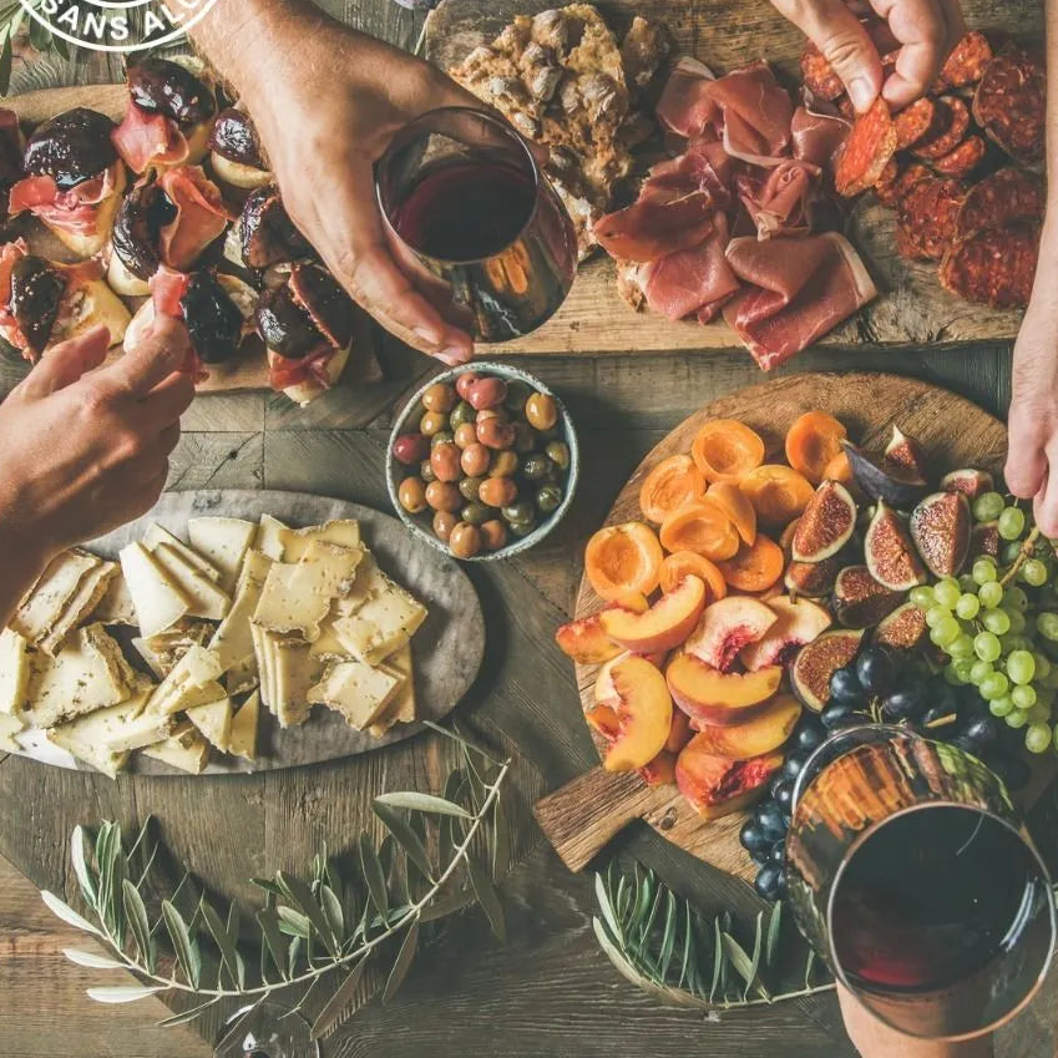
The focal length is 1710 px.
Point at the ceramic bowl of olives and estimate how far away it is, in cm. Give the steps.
Pixel: (482, 461)
Edge pixels: (455, 557), (509, 365)
Size in the image = √((509 - 455)² + (557 - 365)²) = 199 px
Real size ≈ 12.2 cm
Distance = focal length × real size / size in the image = 1710 × 12.2 / 199 = 104.8 cm
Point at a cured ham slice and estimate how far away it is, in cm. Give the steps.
Pixel: (795, 293)
Edge pixels: (733, 327), (857, 256)
Size in the image = √((857 - 733)² + (327 - 256)²) = 143 px
Real size ≈ 8.7 cm
Distance = focal length × real size / size in the image = 1710 × 8.7 / 143 = 104.0 cm
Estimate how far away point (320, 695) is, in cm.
106.9
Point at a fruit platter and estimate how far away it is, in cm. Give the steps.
Pixel: (813, 613)
Edge pixels: (537, 808), (1026, 509)
Size in the image = √((1026 - 537)² + (808 - 509)²) = 573 px
Real size ≈ 34.1 cm
Distance = focal length × real size / size in the image = 1710 × 34.1 / 573 = 101.8 cm
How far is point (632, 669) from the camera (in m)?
1.026
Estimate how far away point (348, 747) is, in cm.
108.0
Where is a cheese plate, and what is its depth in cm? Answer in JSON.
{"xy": [324, 725], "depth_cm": 108.0}
